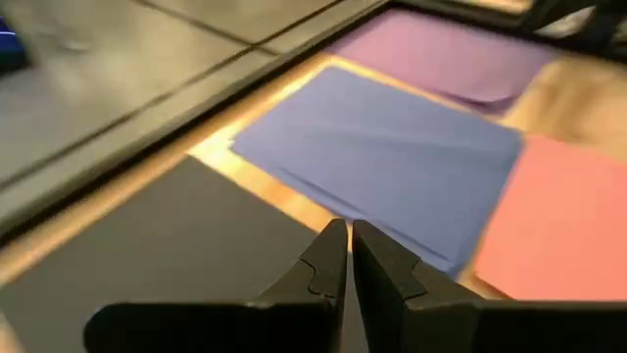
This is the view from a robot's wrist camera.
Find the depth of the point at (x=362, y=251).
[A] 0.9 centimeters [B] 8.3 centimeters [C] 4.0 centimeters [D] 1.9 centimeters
[B] 8.3 centimeters
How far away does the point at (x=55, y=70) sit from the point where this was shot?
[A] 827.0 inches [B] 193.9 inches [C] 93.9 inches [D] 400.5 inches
[C] 93.9 inches
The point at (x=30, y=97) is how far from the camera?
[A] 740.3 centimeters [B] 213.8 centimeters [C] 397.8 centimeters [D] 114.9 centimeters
[B] 213.8 centimeters
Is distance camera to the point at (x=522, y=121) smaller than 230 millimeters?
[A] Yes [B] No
[B] No
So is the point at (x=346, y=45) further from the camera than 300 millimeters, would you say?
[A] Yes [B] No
[A] Yes
